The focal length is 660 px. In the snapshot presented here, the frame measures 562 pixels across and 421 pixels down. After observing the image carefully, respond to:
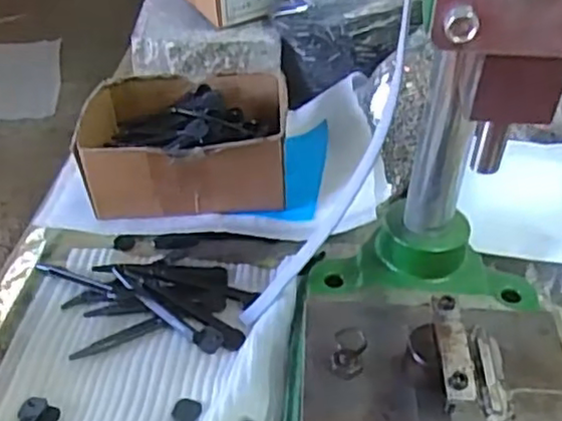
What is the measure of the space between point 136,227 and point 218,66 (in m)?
0.18

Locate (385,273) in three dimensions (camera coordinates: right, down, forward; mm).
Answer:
(72, 44, 459)

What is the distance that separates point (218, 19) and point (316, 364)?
0.37 meters

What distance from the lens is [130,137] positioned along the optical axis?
55.8cm

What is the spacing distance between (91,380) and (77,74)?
1.39 meters

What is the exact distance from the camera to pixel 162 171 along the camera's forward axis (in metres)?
0.50

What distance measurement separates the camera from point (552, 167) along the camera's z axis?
1.626 feet

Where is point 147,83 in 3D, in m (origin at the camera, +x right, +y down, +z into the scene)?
(-0.115, -0.108, 0.572)

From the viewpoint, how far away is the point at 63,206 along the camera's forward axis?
540mm

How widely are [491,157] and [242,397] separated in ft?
0.69

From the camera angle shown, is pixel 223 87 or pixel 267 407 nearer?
pixel 267 407

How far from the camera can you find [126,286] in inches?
18.08

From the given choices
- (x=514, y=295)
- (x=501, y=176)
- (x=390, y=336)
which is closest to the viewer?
(x=390, y=336)

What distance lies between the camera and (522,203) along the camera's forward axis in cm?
49.9

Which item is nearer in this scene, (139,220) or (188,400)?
(188,400)

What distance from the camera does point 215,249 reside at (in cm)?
51.3

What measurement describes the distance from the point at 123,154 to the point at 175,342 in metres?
0.15

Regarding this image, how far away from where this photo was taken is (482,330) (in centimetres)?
39.4

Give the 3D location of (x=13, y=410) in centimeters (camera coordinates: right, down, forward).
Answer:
(-16.7, 12.5, 39.8)

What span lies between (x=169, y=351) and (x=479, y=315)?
0.656 ft

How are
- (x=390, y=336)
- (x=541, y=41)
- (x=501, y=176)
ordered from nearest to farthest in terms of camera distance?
(x=541, y=41) < (x=390, y=336) < (x=501, y=176)

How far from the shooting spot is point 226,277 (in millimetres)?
494

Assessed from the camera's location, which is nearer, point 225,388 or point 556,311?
point 225,388
